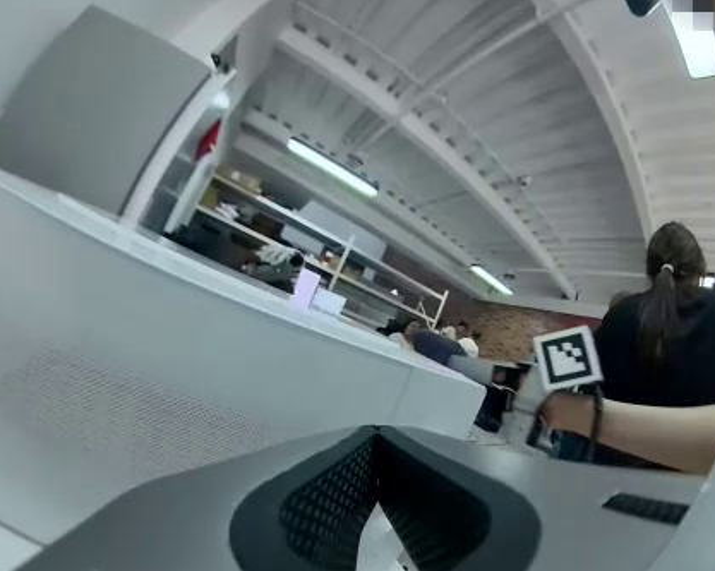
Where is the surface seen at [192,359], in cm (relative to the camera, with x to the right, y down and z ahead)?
(-8.8, 3.8, 12.3)

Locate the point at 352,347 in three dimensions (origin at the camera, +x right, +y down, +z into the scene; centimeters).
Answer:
(-0.3, 3.8, 15.5)

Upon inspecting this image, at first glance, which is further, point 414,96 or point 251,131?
point 251,131

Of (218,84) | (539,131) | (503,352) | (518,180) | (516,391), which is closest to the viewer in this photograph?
(516,391)

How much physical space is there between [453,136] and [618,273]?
9.593 ft

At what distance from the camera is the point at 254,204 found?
3.292m

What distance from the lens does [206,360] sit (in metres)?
0.126

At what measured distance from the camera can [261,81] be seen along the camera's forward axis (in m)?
2.480

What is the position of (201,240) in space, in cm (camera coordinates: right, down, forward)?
(-176.7, -51.2, 272.1)

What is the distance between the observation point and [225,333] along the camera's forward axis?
12.9 centimetres

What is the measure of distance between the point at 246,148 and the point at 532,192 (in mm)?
3791

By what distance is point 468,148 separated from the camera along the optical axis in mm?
2305

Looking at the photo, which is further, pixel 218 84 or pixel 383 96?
pixel 383 96

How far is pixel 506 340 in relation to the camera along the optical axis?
4377 millimetres

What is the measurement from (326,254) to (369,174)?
4.464 feet

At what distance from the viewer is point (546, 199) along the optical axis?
2398mm

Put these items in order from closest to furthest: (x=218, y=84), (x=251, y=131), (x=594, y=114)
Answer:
(x=218, y=84), (x=594, y=114), (x=251, y=131)

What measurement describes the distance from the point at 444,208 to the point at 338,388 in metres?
3.925

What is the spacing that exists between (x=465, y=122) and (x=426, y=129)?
1.265 ft

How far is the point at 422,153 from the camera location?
2730mm

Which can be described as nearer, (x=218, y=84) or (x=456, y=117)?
(x=218, y=84)

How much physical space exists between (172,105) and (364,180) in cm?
258.7

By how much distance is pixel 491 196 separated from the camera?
264.8cm
